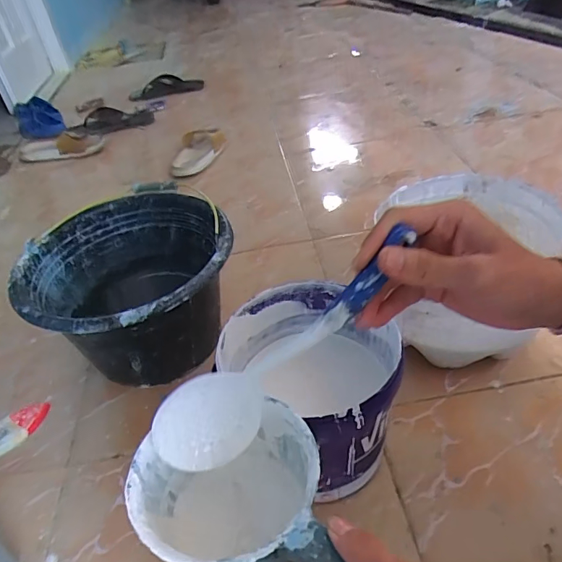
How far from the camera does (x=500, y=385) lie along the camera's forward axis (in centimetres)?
62.1

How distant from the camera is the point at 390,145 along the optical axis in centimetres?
122.5

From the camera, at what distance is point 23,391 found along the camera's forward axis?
0.695 m

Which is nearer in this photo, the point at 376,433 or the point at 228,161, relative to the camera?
the point at 376,433

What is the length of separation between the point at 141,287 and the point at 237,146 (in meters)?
0.646

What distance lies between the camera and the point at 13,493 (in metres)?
0.565

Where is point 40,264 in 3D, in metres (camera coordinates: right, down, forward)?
(-0.353, -0.024, 0.673)

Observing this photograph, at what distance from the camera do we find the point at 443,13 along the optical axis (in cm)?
235.4

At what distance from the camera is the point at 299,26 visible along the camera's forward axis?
2418 millimetres

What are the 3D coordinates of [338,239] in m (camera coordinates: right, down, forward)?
(0.115, -0.083, 0.930)

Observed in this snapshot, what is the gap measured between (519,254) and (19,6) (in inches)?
91.66

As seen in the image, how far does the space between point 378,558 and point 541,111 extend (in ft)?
4.485

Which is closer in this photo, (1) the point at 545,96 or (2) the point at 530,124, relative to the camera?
(2) the point at 530,124

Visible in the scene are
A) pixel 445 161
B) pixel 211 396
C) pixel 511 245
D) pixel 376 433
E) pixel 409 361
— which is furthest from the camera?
pixel 445 161

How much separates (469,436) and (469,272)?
0.367m

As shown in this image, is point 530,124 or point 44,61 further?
point 44,61

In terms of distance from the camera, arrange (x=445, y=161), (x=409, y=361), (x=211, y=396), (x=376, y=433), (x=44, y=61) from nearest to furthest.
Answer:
(x=211, y=396)
(x=376, y=433)
(x=409, y=361)
(x=445, y=161)
(x=44, y=61)

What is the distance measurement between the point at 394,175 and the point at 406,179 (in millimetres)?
31

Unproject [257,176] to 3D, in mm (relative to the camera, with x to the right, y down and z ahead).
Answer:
(-57, -259, 1137)

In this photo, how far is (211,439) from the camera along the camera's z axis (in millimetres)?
375

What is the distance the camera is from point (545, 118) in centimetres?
125.8

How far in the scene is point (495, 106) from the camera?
52.60 inches

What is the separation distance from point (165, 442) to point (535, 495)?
0.418 metres
